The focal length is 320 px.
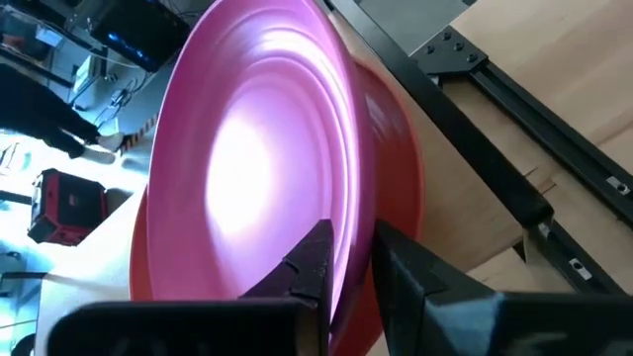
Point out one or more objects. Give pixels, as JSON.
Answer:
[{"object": "orange-red plate", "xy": [396, 158]}]

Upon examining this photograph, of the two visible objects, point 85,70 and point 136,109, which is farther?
point 85,70

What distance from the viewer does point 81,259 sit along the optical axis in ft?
1.02

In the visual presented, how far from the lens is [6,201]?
281.0 centimetres

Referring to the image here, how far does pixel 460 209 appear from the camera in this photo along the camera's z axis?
150mm

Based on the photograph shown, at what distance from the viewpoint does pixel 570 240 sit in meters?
0.23

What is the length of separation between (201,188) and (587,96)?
0.32 m

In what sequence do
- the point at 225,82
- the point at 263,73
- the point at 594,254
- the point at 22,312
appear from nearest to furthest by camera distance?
the point at 263,73, the point at 225,82, the point at 594,254, the point at 22,312

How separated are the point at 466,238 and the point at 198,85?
190 mm

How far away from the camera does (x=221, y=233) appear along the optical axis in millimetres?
202

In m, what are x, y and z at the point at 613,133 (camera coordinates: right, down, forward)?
(0.230, -0.036, 0.251)

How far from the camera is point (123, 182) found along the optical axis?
237.2 centimetres

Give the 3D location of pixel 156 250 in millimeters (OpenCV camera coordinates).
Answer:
(-108, 47, 209)

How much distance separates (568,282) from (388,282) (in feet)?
0.76

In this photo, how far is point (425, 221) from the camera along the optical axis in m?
0.16

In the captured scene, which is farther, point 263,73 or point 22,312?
point 22,312

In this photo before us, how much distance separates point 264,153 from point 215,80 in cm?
6.9

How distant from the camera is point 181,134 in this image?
0.755 ft
